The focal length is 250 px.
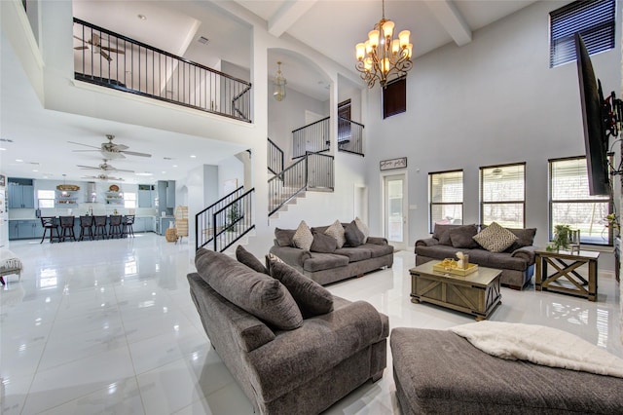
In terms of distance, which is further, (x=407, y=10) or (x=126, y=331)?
(x=407, y=10)

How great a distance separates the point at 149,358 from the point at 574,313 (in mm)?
4695

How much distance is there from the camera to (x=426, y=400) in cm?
117

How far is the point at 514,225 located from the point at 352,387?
225 inches

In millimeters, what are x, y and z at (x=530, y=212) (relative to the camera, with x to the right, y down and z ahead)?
(4567, 112, 5266)

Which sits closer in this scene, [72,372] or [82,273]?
[72,372]

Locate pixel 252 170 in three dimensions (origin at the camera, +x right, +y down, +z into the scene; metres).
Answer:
(-1.31, -0.81, 5.61)

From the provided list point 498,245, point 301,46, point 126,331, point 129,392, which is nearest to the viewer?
point 129,392

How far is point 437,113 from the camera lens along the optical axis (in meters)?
6.64

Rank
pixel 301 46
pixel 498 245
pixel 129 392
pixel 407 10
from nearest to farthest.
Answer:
pixel 129 392, pixel 498 245, pixel 407 10, pixel 301 46

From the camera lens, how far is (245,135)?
5473mm

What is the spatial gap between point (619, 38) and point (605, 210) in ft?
9.92

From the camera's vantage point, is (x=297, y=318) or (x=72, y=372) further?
(x=72, y=372)

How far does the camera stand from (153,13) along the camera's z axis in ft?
18.0

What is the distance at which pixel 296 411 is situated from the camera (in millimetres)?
1401

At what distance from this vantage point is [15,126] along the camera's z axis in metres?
4.21

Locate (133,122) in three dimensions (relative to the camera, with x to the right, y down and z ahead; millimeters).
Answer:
(-2903, -1392, 4117)

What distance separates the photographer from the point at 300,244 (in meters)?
4.52

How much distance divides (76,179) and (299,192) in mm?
11611

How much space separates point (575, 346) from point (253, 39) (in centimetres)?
669

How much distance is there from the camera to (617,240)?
3.65 metres

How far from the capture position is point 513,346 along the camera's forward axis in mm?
1419

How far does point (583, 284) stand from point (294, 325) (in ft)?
15.9
